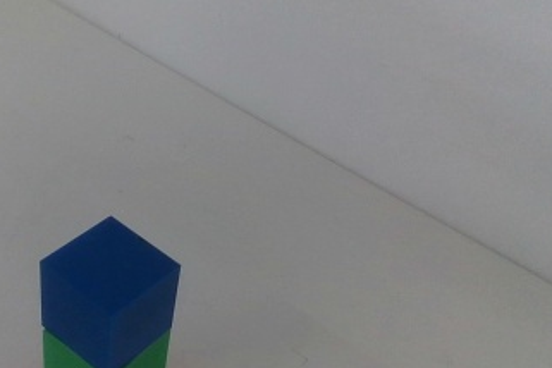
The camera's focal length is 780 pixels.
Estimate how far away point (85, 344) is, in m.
0.395
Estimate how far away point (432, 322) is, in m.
0.587
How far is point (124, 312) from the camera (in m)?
0.369
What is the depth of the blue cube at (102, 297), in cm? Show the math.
True size ~ 6.6 cm
Endpoints: (66, 343), (147, 242)
Apparent size = sqrt((147 - 66)**2 + (343 - 242)**2) = 129 px
Depth = focal length * true size / apparent size = 780 * 6.6 / 129 = 39.9 cm
